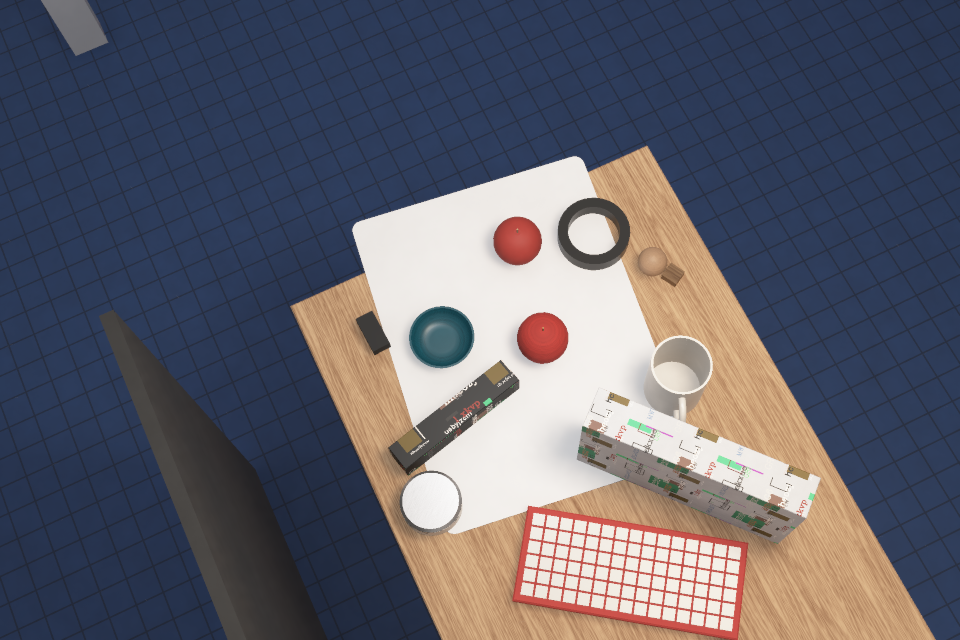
What is the depth value of the bowl at pixel x=441, y=337 (meters)?
Seen from the camera, the bowl at pixel x=441, y=337 lies at a depth of 1.85 m.
What depth would a depth sensor at the camera report for the can at pixel x=431, y=503 (meters)?
The camera sees the can at pixel x=431, y=503 at a depth of 1.74 m.
Compute the norm of the vector from the can at pixel x=431, y=503 to the bowl at pixel x=441, y=337. In meters, please.
From the can at pixel x=431, y=503 to the bowl at pixel x=441, y=337 it is 0.25 m.
How much distance separates the camera from the surface at x=102, y=35 (meters)?
As far as I can tell, the surface at x=102, y=35 is 2.85 m from the camera.
I want the one farther from the camera, the surface at x=735, y=261 or the surface at x=598, y=585.
From the camera's viewpoint, the farther of the surface at x=735, y=261 and the surface at x=598, y=585 is the surface at x=735, y=261.
Compute the depth of the surface at x=588, y=557 in camera coordinates. In meters, please.
The depth at the surface at x=588, y=557 is 1.73 m.
